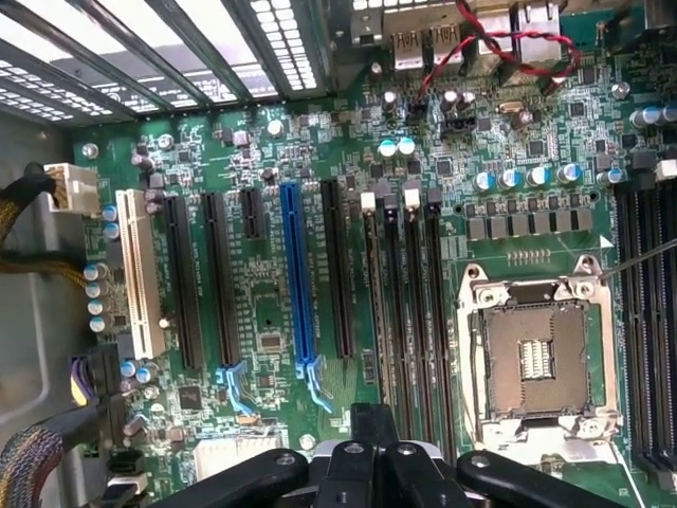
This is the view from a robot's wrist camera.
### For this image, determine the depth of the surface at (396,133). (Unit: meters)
0.210

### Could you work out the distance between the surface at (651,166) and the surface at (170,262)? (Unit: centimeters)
24.1

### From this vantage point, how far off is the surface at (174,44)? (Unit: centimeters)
14.7

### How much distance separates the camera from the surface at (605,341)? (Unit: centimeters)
20.7

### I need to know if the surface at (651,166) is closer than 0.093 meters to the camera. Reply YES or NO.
NO

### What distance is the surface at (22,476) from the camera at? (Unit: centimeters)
14.8

